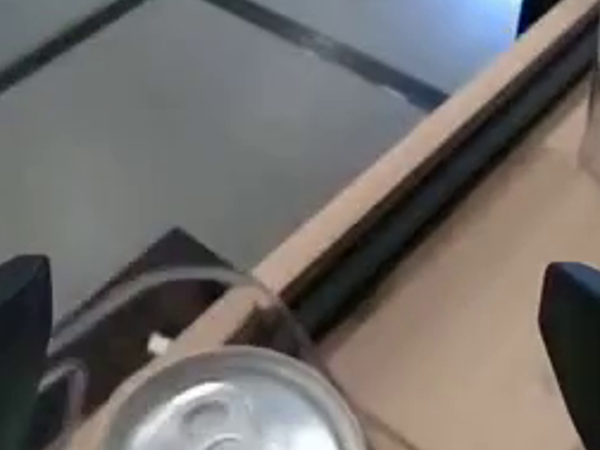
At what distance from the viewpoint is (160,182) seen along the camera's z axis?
1.554 meters

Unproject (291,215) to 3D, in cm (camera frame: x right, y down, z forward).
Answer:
(-2.0, -2.0, 148.7)

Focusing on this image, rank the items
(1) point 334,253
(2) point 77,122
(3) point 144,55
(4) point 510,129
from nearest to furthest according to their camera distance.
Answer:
(1) point 334,253 → (4) point 510,129 → (2) point 77,122 → (3) point 144,55

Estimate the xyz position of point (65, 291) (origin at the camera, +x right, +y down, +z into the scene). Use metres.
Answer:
(-0.429, 0.121, 1.385)

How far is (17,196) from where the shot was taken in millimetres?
1543

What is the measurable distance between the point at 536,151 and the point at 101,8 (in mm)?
1784

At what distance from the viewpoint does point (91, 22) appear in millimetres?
1924

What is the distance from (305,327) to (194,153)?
1329 mm

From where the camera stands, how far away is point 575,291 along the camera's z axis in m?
0.103

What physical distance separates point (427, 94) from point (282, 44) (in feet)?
1.237

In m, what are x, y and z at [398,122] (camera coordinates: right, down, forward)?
(0.205, -0.219, 1.648)

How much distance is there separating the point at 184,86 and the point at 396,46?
1.661ft

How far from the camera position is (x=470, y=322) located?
1.064 feet

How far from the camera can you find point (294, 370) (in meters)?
0.167

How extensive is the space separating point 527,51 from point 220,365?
30.6cm

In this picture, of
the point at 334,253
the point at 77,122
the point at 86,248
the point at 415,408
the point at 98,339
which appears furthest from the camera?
the point at 77,122

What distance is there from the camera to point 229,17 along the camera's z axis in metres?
1.907

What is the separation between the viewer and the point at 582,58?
1.358ft

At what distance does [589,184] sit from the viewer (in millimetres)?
371

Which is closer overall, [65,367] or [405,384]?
[65,367]

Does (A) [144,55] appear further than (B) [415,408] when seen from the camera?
Yes

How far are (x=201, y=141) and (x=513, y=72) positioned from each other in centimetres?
127.2

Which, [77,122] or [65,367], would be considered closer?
[65,367]
